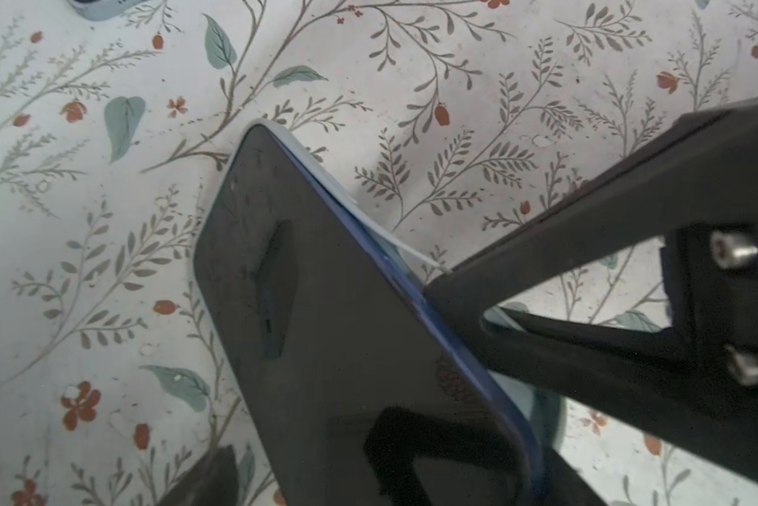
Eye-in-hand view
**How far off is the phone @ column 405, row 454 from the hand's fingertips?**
About 0.9 cm

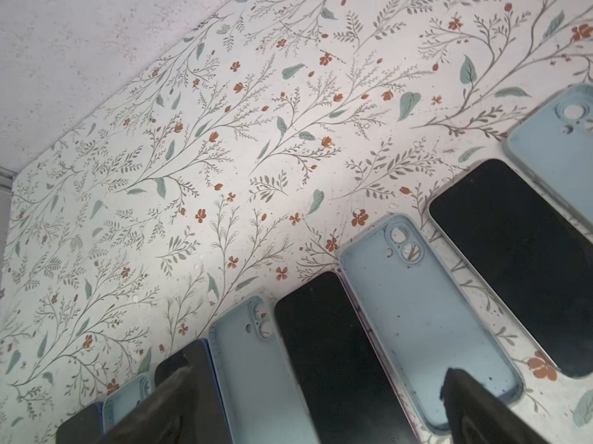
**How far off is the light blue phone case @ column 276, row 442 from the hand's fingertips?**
About 18.0 cm

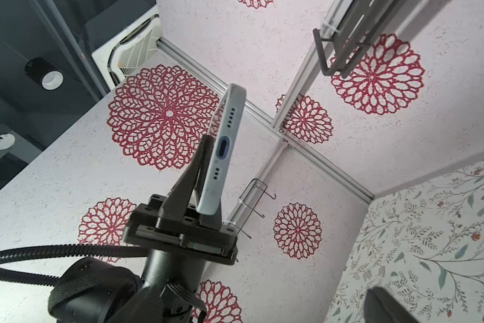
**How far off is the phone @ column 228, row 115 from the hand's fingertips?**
About 9.0 cm

